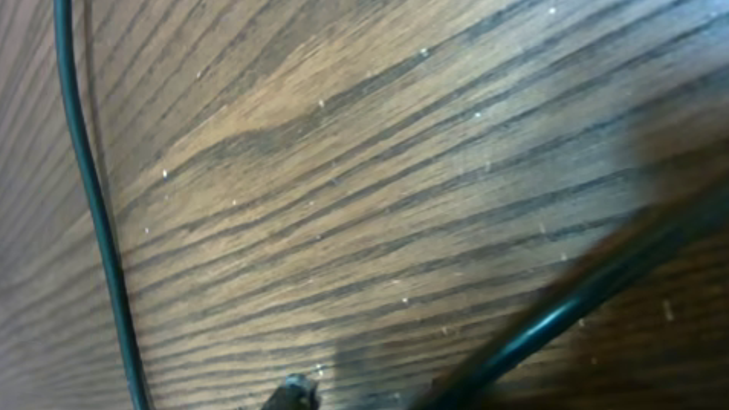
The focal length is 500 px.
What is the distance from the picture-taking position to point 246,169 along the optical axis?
0.12 meters

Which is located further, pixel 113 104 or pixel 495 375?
pixel 113 104

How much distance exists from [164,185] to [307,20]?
0.203 ft

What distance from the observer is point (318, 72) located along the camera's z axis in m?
0.10

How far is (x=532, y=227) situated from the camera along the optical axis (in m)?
0.08

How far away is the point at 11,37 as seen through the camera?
16.5 cm

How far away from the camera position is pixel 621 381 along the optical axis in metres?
0.08

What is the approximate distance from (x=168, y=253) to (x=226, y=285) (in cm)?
2.3

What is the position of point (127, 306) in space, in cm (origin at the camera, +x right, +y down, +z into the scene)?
(-7.2, 3.1, 15.1)

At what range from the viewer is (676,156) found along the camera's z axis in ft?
0.22

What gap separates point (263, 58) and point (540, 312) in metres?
0.07

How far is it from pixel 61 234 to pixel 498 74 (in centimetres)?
15.3

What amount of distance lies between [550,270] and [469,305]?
0.02 metres

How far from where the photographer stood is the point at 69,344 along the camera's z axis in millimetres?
176

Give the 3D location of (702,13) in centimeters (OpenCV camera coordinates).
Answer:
(4.5, -2.5, 6.4)

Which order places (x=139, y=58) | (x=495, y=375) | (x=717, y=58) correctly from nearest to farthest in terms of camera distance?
(x=717, y=58) < (x=495, y=375) < (x=139, y=58)

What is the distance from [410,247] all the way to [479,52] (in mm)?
37

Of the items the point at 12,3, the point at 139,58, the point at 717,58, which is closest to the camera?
the point at 717,58

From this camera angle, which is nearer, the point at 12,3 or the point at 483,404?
the point at 483,404

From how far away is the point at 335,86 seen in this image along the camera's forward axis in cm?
9.8

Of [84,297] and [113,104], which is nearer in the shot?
[113,104]

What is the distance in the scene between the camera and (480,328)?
0.09 metres

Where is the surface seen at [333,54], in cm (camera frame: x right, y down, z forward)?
(-0.6, -2.9, 9.7)
